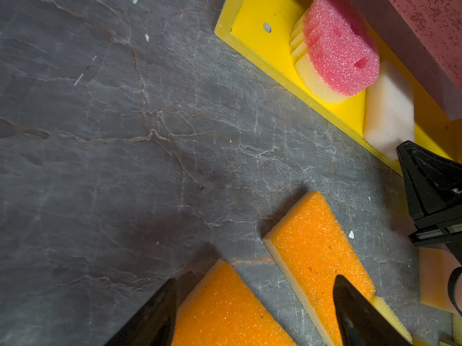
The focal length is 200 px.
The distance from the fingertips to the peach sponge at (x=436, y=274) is twelve inches.
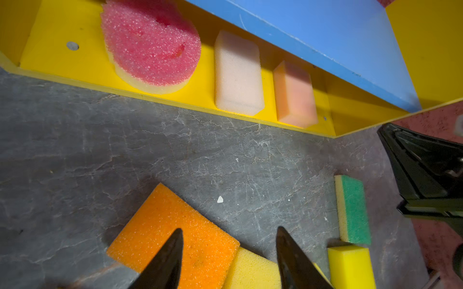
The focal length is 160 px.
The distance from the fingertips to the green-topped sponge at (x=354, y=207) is fourteen inches.
